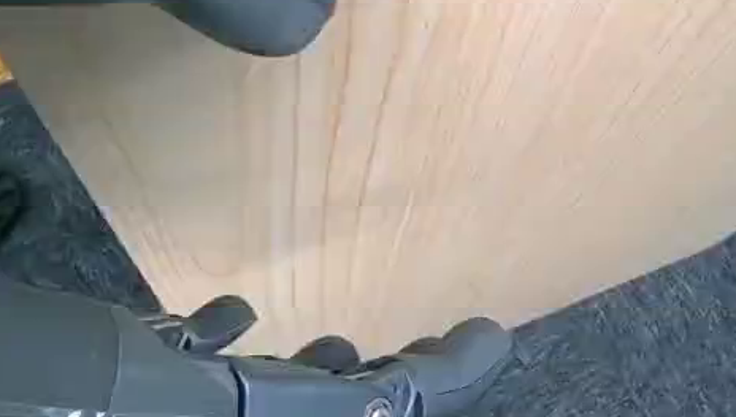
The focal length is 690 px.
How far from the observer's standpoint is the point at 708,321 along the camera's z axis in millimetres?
596

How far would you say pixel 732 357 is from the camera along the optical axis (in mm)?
589

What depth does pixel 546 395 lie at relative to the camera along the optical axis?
1.882 feet

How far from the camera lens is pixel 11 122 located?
0.65m

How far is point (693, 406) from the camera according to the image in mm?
577

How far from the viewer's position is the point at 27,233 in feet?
2.03
